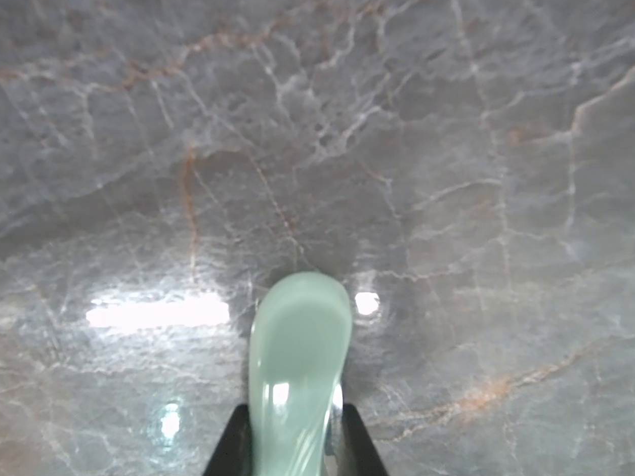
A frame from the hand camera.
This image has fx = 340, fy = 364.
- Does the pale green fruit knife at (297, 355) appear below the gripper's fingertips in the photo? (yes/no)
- No
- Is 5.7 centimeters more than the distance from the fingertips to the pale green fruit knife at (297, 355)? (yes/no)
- Yes
